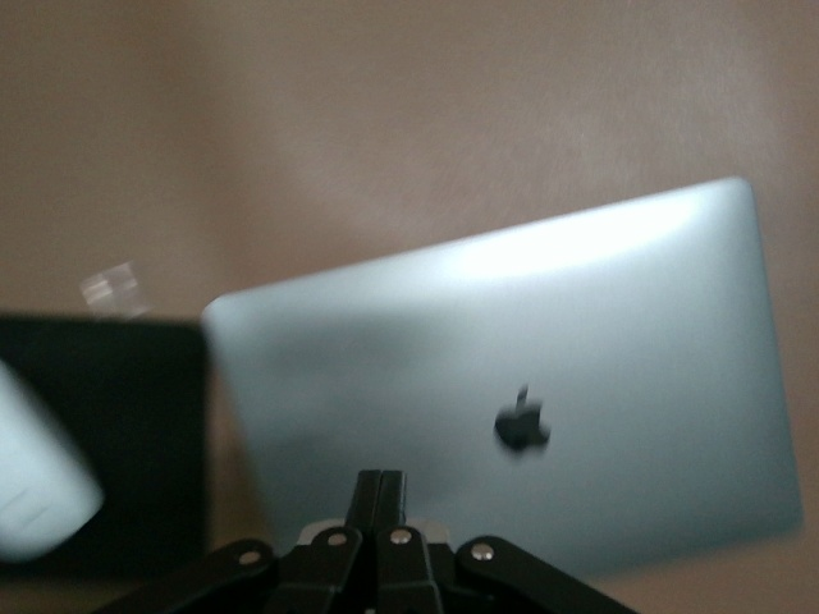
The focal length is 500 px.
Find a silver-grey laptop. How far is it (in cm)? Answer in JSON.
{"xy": [618, 320], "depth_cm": 27.4}
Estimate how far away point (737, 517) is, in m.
0.288
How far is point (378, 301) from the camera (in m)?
0.270
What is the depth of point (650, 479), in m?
0.283
